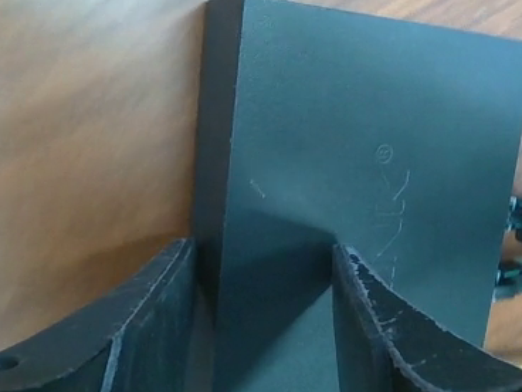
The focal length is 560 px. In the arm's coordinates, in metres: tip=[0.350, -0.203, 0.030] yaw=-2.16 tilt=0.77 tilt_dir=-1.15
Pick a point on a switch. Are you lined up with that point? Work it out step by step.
Switch: at (379, 145)
Going straight down, the gripper lands at: (265, 254)
Offset right in the picture ~ 0.029 m
Offset up in the picture ~ 0.028 m
Picture right, in the arm's axes = (cos(yaw), sin(yaw)) = (cos(-2.16), sin(-2.16)) = (-0.556, -0.831)
Picture up, in the arm's axes = (-sin(yaw), cos(yaw)) = (0.831, -0.556)
Move = offset right * picture right + offset up * picture up = 0.029 * (-0.556, -0.831) + 0.028 * (0.831, -0.556) = (0.007, -0.040) m
New position = tip + move = (0.350, -0.203) + (0.007, -0.040) = (0.357, -0.243) m
Length of the move = sqrt(0.007**2 + (-0.040)**2) = 0.041 m
Lined up (within 0.02 m)? 0.041 >= 0.02, so no
